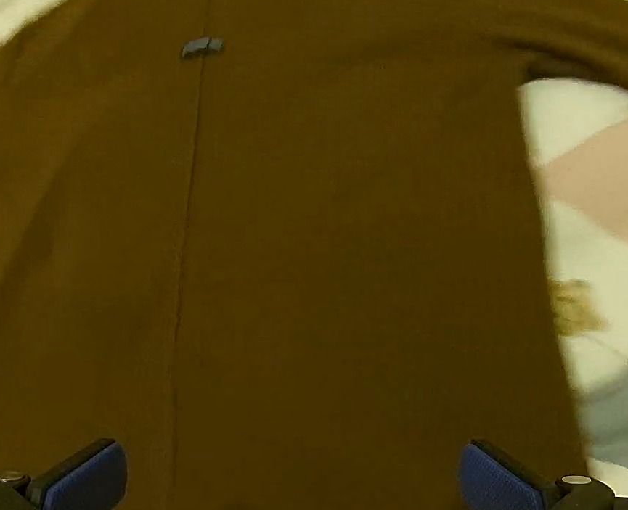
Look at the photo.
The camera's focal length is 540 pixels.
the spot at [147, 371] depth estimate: 0.253 m
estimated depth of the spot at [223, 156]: 0.305 m
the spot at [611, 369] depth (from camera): 0.225 m
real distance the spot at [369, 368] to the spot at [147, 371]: 0.109 m
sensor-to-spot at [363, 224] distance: 0.269 m
